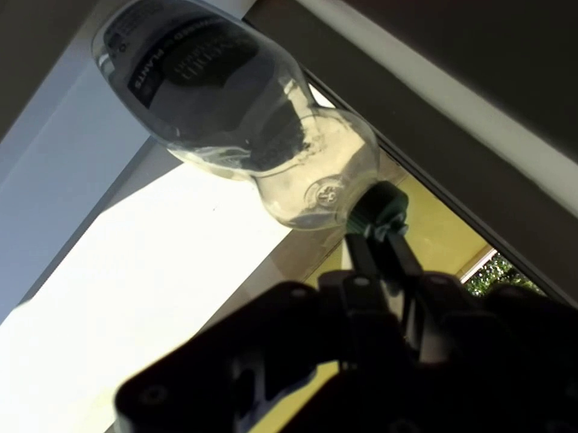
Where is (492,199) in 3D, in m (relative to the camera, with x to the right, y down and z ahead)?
(0.121, -0.010, 0.263)

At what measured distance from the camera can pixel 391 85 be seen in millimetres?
302

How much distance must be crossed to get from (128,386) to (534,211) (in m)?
0.240

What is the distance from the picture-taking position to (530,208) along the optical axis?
25.2 cm

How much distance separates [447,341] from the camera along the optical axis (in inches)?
4.00

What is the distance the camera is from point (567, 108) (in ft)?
0.544

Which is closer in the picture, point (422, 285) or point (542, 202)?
point (422, 285)

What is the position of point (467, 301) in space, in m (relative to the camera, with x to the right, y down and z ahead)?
(0.048, 0.023, 0.119)

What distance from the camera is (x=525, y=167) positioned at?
23.4 cm

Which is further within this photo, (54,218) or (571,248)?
(54,218)

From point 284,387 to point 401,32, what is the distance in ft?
0.550

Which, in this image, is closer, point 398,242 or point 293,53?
point 398,242

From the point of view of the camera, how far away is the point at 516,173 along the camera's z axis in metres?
0.257

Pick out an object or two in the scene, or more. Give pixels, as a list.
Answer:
- green cap (380, 205)

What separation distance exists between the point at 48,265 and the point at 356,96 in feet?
1.104

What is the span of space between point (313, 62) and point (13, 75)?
210 millimetres

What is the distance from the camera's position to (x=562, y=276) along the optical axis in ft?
0.790

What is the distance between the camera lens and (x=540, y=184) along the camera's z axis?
241 millimetres
